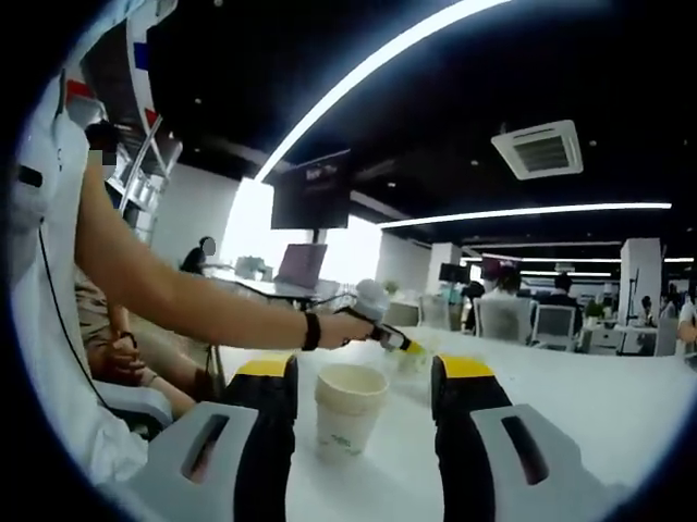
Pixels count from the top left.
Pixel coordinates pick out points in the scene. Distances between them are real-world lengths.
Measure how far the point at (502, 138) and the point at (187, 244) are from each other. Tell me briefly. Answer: That's roughly 556 cm.
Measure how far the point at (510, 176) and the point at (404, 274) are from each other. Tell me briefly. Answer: That's roughly 409 cm.
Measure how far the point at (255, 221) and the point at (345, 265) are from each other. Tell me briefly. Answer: That's roughly 245 cm.
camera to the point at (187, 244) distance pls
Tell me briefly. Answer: 386 cm.
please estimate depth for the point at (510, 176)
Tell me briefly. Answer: 281 cm, roughly.
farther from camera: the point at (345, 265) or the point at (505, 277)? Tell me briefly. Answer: The point at (345, 265) is the more distant one.
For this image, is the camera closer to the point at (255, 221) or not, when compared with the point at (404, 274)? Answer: Yes.
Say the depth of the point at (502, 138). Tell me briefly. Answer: 181 cm or so.
